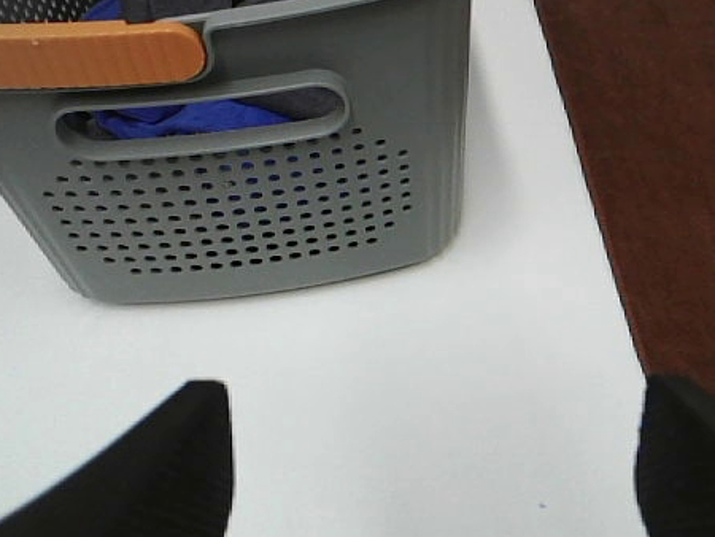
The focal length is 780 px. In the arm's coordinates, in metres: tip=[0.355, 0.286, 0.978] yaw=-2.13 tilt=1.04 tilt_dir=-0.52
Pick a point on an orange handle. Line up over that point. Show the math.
Orange handle: pixel (61, 51)
Spot straight below the gripper: below the picture
Error right in the picture ≈ -0.136 m
Error up in the picture ≈ 0.177 m
Picture right, in the arm's axes = (cos(yaw), sin(yaw)) = (cos(-2.13), sin(-2.13)) = (-0.531, -0.848)
Picture up, in the arm's axes = (-sin(yaw), cos(yaw)) = (0.848, -0.531)
Move = error right × picture right + error up × picture up = -0.136 × (-0.531, -0.848) + 0.177 × (0.848, -0.531) = (0.222, 0.021) m
New position = tip + move = (0.355, 0.286) + (0.222, 0.021) = (0.577, 0.307) m
Length of the move = √(0.222² + 0.021²) = 0.223 m
Already lined up (within 0.02 m)? 0.223 ≥ 0.02, so no
